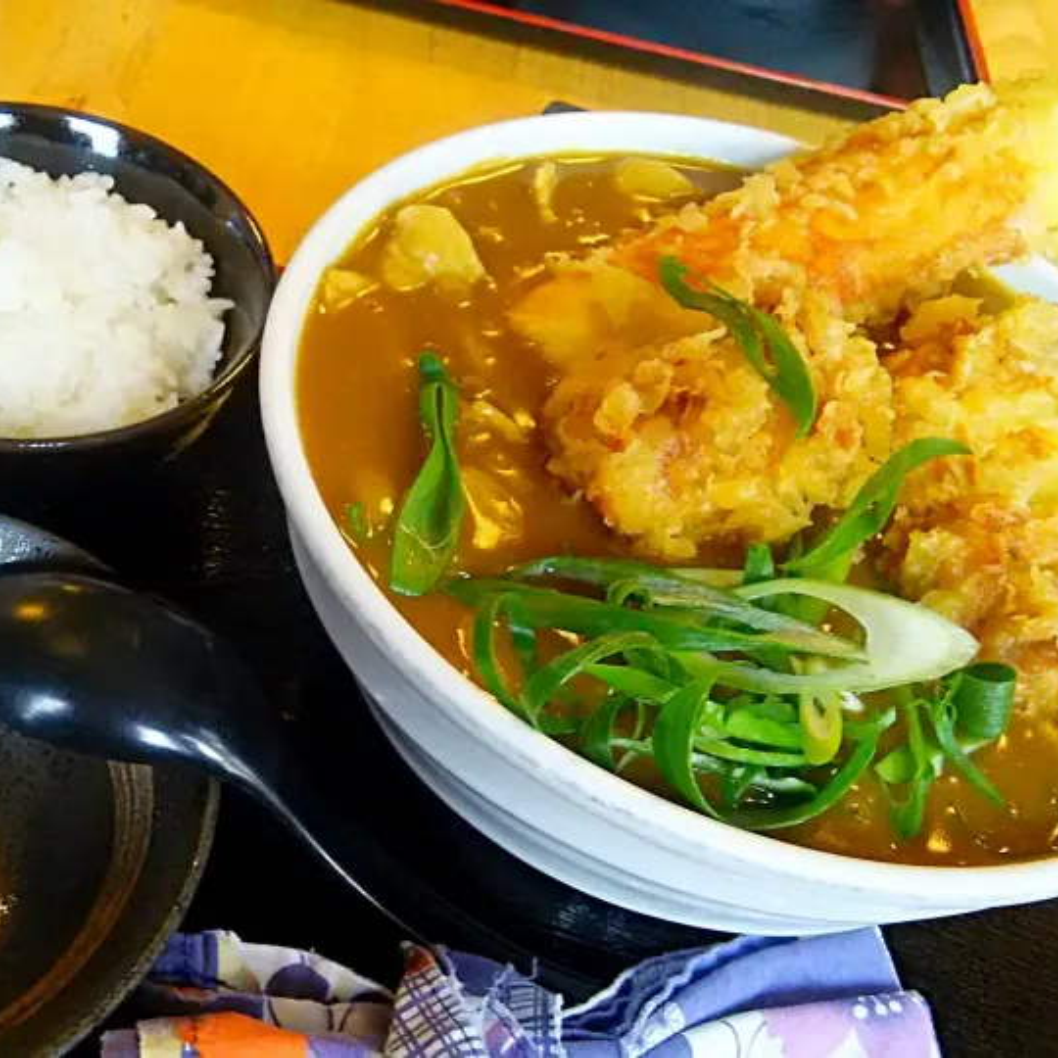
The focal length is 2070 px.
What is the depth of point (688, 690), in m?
0.390
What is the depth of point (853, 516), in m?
0.417
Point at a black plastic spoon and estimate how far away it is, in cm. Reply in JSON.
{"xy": [124, 686], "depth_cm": 42.3}
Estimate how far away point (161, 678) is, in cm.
42.6
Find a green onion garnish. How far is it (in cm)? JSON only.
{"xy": [430, 490], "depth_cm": 42.1}
